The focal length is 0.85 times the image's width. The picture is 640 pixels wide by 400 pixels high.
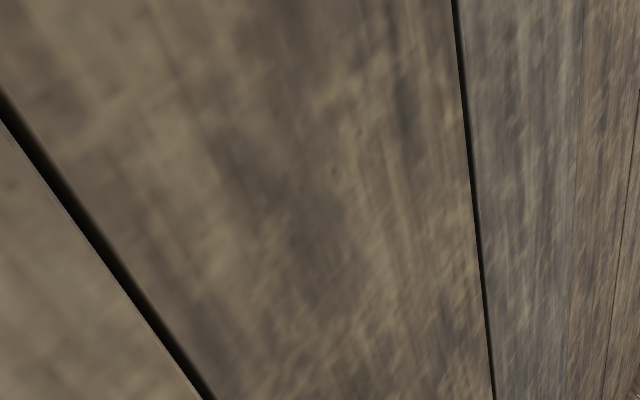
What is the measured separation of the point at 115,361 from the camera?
0.17m

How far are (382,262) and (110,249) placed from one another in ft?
0.51

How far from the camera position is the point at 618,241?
791 millimetres

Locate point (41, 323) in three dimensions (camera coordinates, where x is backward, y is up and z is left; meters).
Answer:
(-0.148, -0.033, 0.075)

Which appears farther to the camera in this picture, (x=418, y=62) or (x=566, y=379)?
(x=566, y=379)

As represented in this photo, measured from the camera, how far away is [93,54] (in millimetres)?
141

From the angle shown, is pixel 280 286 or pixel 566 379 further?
pixel 566 379

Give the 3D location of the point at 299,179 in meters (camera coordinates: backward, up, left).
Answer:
(-0.216, 0.008, 0.008)

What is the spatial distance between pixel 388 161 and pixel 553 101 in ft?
0.73

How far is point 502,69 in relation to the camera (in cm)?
33.4

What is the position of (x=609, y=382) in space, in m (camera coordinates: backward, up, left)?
(-1.104, -0.369, -0.585)

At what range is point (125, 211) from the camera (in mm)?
160

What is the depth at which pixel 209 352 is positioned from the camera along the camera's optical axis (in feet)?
0.66

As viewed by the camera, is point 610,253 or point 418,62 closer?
point 418,62

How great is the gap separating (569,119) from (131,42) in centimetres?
41.0

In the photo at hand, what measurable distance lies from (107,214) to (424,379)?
0.892ft

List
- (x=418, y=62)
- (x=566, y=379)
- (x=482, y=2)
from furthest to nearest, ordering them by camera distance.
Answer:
(x=566, y=379) → (x=482, y=2) → (x=418, y=62)

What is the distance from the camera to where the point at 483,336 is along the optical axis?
17.15 inches

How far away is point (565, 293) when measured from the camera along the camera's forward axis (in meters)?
0.61

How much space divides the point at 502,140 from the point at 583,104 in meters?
0.18

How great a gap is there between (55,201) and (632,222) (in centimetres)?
88.5

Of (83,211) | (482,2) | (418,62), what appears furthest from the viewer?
(482,2)

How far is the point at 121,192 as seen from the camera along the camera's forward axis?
6.20 inches
